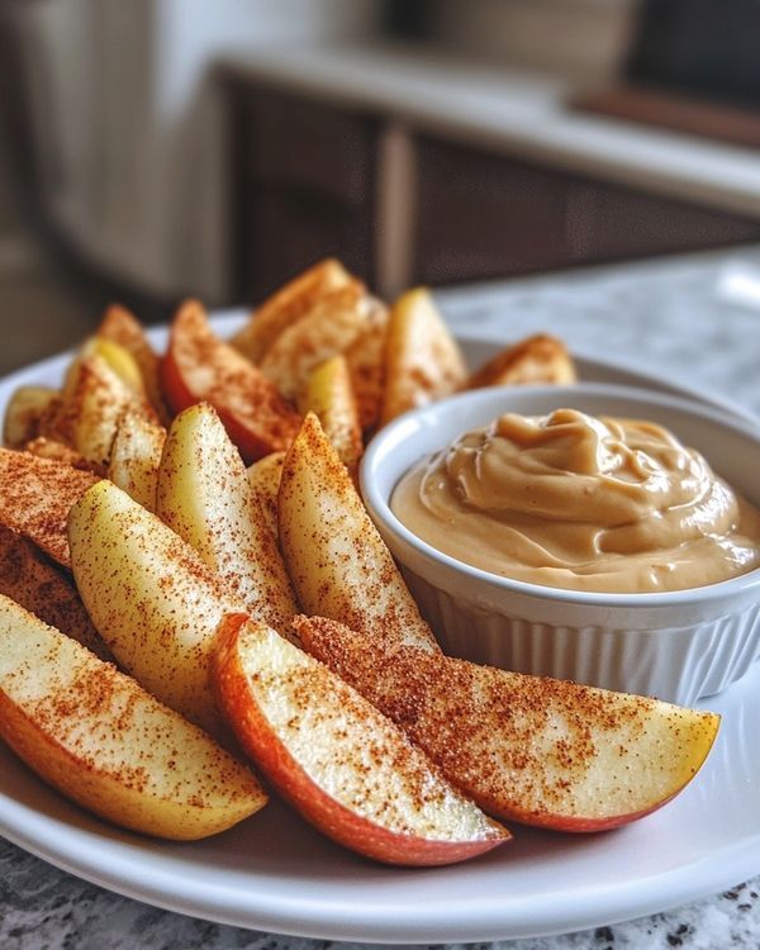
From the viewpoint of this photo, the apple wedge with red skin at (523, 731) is thirty centimetres away.
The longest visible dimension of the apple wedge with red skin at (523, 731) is seven centimetres.
